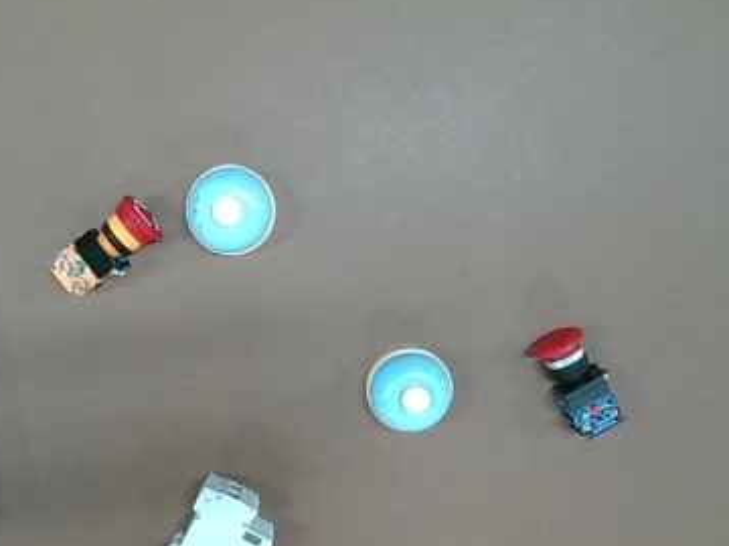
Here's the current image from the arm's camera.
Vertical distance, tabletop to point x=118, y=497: 0 millimeters.
